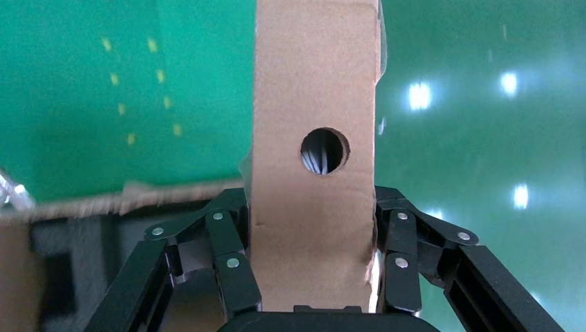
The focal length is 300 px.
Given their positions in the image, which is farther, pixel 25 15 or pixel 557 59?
pixel 557 59

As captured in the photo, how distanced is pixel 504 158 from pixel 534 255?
0.809 ft

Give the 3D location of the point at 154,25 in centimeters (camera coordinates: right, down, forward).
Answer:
(-25.6, -26.2, 54.4)

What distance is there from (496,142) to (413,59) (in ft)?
0.886

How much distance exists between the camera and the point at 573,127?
72.3 cm

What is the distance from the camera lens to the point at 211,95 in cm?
57.4

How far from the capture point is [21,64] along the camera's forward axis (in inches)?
19.04

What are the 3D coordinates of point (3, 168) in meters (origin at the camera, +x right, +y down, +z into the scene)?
(-0.466, -0.002, 0.478)

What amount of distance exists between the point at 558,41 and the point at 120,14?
37.41 inches

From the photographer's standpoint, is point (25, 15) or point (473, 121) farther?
point (473, 121)

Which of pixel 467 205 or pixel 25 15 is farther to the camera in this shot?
pixel 467 205

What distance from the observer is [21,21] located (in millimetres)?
484

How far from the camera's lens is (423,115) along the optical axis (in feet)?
2.130

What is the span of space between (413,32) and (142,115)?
1.880ft

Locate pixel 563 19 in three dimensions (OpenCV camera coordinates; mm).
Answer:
(637, -355, 710)

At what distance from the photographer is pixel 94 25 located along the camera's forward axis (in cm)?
51.4

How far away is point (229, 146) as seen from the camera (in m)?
0.581

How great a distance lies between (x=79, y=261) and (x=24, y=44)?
1.194ft

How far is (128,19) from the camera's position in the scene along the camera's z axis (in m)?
0.531

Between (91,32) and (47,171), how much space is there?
246 millimetres

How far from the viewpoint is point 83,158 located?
509 millimetres
